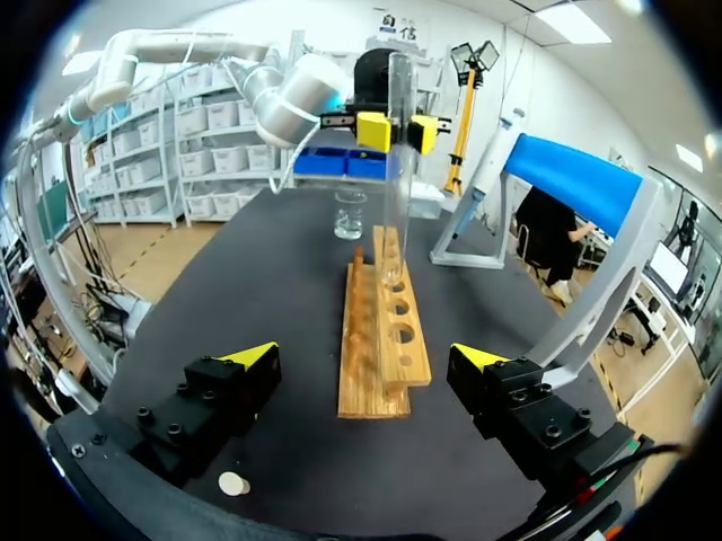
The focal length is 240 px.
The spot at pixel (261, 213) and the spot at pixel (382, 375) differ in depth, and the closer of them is the spot at pixel (382, 375).
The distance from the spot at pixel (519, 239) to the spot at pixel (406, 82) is 68 inches.
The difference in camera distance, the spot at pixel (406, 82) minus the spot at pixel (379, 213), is -19 inches.
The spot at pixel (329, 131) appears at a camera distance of 82 inches.
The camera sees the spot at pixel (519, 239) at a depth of 58 inches.
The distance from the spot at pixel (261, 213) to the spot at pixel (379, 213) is 12 inches.
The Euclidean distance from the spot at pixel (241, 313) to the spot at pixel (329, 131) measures 90 inches.
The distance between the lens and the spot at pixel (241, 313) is 11 inches.
